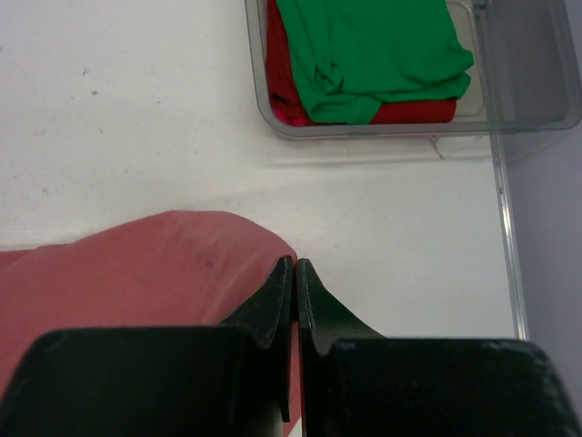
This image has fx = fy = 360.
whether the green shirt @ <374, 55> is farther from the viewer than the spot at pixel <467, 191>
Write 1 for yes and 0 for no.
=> 0
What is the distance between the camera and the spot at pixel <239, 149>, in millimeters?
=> Roughly 441 millimeters.
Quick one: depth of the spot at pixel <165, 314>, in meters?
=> About 0.370 meters from the camera.
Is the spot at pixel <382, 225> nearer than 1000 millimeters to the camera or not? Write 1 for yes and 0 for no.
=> 1
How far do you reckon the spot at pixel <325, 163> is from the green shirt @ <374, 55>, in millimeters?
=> The distance is about 140 millimeters.
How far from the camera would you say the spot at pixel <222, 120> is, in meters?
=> It's about 0.441 meters away.
